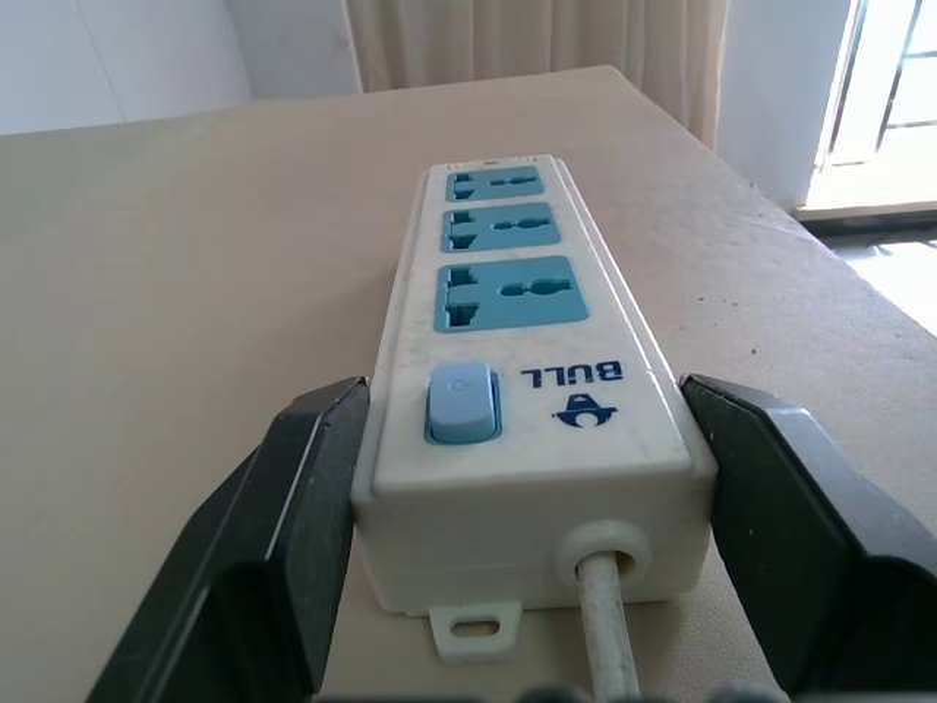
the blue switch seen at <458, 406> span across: 1.2 cm
